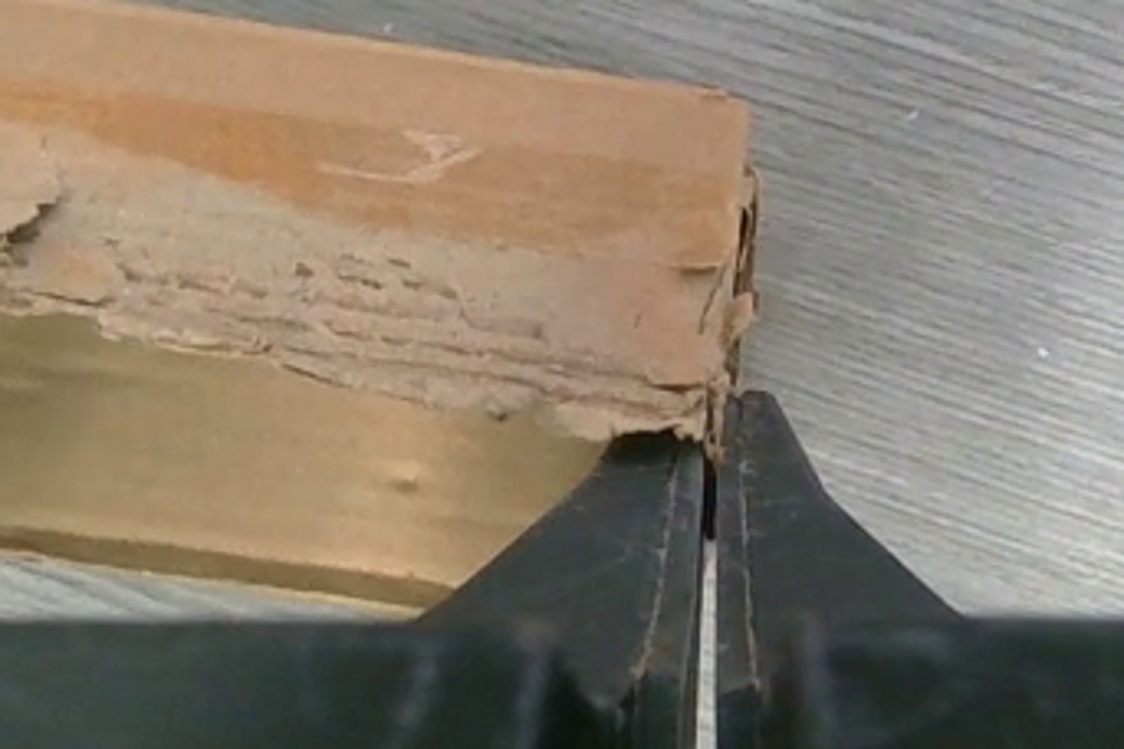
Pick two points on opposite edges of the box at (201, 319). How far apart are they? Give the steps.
Actual span ~ 6.6 cm
Edges: (169, 569), (240, 25)
Span in pixels = sqrt((240 - 169)**2 + (569 - 25)**2) = 549 px
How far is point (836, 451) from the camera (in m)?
0.256
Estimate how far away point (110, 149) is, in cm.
13.2
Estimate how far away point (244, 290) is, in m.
0.120
